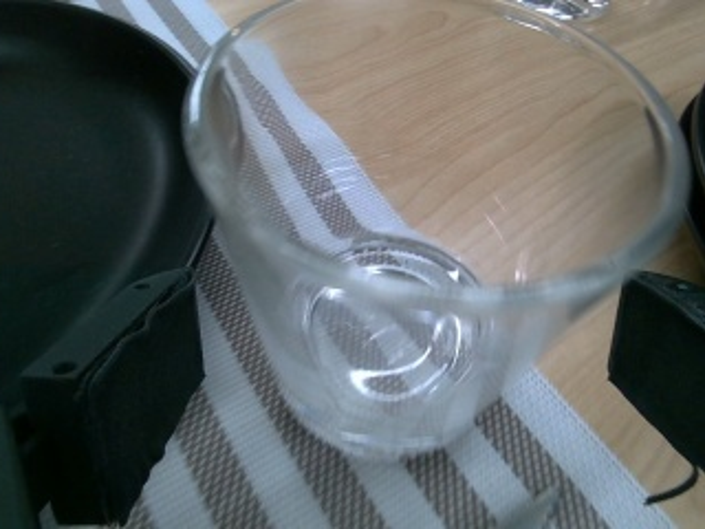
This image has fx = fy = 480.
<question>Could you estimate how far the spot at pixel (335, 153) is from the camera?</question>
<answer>18.8 cm</answer>
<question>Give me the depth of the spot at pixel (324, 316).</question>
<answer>13.2 cm</answer>
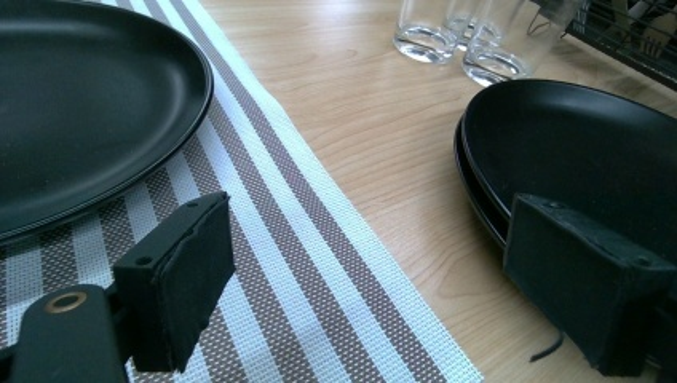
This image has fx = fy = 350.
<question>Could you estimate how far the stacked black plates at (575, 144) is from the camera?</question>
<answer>24.2 cm</answer>
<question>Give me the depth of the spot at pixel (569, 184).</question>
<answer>21.5 cm</answer>
